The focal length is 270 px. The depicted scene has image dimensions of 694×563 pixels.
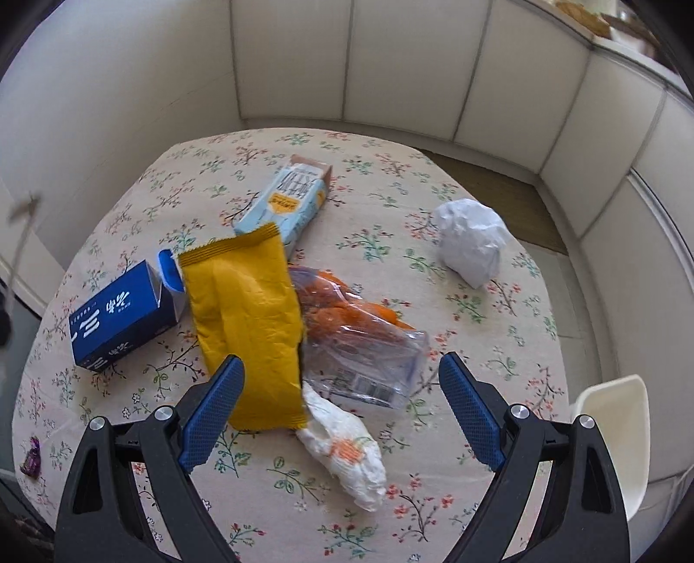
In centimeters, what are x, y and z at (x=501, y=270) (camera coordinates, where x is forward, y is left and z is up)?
(25.5, -17.3, 1.8)

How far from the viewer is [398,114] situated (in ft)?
2.482

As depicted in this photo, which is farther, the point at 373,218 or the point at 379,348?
the point at 373,218

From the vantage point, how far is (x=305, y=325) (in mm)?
177

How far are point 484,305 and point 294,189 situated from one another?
0.701ft

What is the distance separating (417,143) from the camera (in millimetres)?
851

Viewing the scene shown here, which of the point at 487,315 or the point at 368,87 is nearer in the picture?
the point at 487,315

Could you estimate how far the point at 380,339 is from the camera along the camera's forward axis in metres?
0.161

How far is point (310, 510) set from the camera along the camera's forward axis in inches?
5.16

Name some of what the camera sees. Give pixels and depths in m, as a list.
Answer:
- yellow wrapper (247, 320): 0.153 m

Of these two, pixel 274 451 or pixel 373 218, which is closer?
pixel 274 451

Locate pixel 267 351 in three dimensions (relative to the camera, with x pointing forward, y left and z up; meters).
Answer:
(0.150, 0.044, -0.038)

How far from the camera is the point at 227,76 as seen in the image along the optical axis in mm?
631

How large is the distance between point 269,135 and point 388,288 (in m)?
0.302

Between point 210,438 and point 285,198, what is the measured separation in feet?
0.702

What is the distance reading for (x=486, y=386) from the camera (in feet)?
0.264

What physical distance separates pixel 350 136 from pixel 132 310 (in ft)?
1.213

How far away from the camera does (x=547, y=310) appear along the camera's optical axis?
22.8 cm
